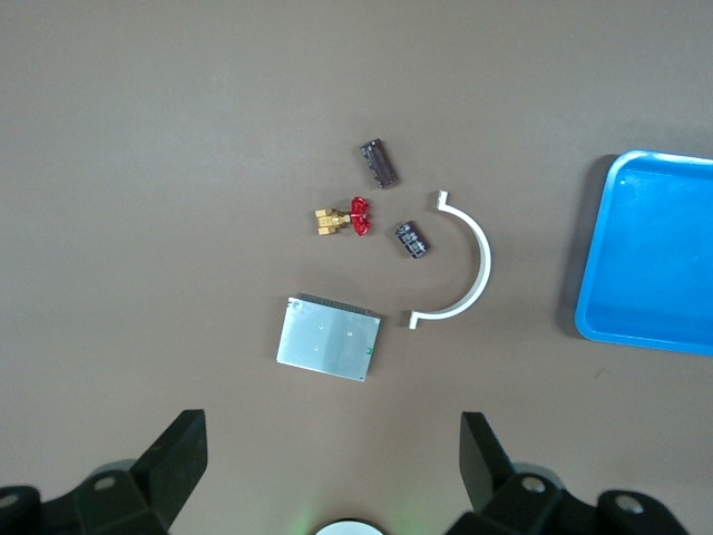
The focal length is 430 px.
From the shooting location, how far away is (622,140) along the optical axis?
0.586 m

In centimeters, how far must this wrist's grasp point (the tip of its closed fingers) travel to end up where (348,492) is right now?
60.7

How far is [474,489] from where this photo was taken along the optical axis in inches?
5.11

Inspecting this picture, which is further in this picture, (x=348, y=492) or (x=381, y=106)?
(x=348, y=492)

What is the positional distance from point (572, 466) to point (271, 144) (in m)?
0.673

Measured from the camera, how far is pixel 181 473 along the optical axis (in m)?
0.130

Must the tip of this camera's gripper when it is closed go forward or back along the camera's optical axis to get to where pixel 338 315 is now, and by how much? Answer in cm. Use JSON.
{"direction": "forward", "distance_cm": 43.9}

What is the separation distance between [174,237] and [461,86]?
0.456m

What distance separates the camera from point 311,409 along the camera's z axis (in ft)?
2.200

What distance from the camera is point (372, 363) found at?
0.654 meters

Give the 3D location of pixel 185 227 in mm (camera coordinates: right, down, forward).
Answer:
(-252, -64, 622)

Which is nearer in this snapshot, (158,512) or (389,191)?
(158,512)

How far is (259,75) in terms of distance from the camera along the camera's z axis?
58.1cm

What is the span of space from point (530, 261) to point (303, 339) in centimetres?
34.4

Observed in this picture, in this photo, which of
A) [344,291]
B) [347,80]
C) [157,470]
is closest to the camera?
[157,470]

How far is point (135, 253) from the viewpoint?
0.631 metres

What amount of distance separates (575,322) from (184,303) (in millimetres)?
570

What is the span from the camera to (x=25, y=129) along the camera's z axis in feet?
1.971

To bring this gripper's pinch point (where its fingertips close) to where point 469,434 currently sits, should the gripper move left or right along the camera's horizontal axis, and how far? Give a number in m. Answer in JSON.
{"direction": "right", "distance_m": 0.045}

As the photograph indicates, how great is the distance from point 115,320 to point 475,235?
55.0cm

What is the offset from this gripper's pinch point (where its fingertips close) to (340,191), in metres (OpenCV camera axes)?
(-0.017, -0.176, 0.444)

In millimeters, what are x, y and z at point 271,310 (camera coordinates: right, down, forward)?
(-132, 57, 643)

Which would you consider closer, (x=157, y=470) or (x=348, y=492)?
(x=157, y=470)

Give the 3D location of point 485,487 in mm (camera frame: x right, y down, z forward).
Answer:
(35, 60, 119)

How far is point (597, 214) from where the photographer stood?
603mm

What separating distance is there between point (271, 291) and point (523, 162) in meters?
0.401

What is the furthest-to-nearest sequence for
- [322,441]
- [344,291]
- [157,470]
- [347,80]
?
[322,441] > [344,291] > [347,80] > [157,470]
